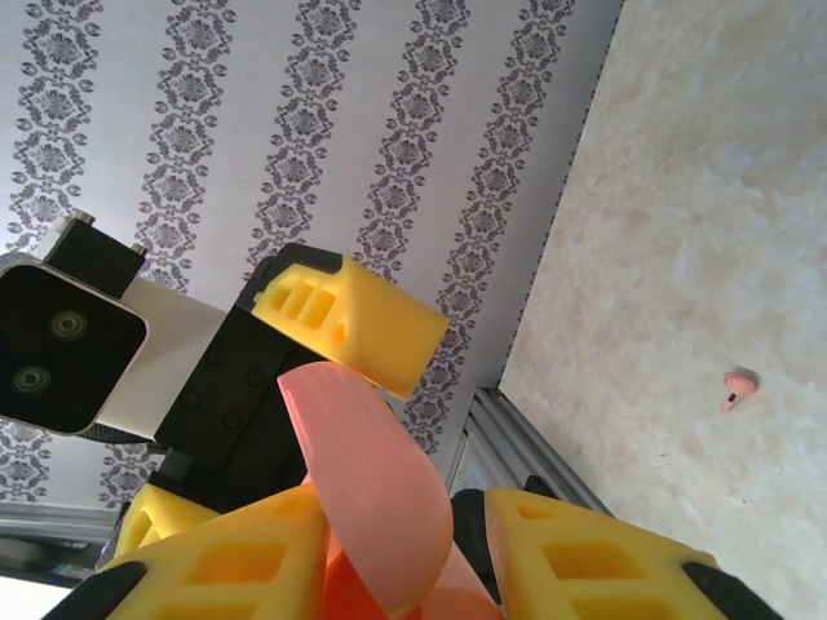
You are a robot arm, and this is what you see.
Relative to the gripper, the tiny salmon-red plastic earbud seen at (739, 384) is on the right.
The gripper's remaining advance to be level with the tiny salmon-red plastic earbud seen at (739, 384) is 23.1 centimetres.
